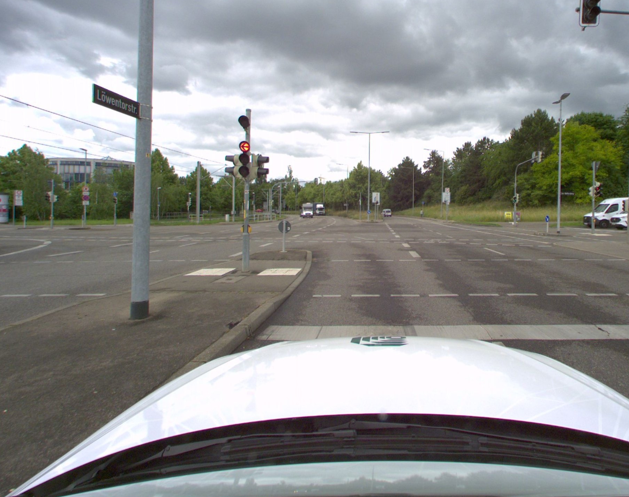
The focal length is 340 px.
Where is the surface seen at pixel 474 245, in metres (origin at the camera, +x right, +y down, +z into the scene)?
(6.60, -0.06, 13.10)

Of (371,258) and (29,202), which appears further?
(29,202)

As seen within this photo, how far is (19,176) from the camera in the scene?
6004 cm

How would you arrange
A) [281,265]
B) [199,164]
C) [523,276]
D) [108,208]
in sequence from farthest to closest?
[199,164], [108,208], [281,265], [523,276]

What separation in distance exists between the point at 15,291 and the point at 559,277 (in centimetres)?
1107

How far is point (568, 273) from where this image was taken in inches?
279

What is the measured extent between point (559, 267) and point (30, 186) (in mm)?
61936

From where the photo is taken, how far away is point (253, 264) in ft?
32.4

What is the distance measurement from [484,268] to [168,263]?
8.92m

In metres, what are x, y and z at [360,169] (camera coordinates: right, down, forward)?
(8.69, -14.36, 61.12)

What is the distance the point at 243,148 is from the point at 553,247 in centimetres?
1171

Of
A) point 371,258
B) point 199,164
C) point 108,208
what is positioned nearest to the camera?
point 371,258

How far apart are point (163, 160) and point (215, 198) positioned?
11959mm

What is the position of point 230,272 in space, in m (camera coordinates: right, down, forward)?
(-1.92, 0.52, 8.71)

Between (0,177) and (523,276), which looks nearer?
(523,276)

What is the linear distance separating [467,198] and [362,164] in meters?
23.6

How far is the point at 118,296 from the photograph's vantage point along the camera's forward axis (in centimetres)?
658

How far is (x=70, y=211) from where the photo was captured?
202 feet

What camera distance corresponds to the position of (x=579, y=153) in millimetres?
37833

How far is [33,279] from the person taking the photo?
29.8 feet

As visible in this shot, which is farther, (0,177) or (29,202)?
(0,177)

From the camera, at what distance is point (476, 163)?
69197mm

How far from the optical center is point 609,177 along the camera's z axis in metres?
38.2
